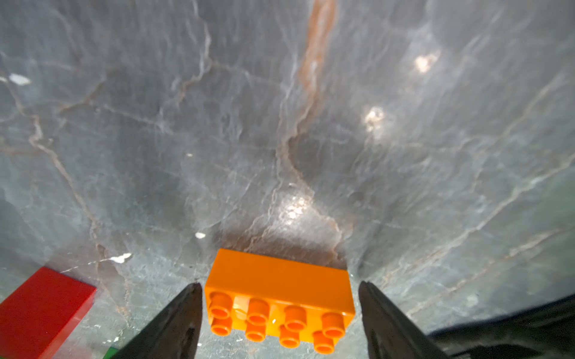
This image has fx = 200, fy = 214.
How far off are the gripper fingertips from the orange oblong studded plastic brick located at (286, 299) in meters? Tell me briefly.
I estimate 0.013 m.
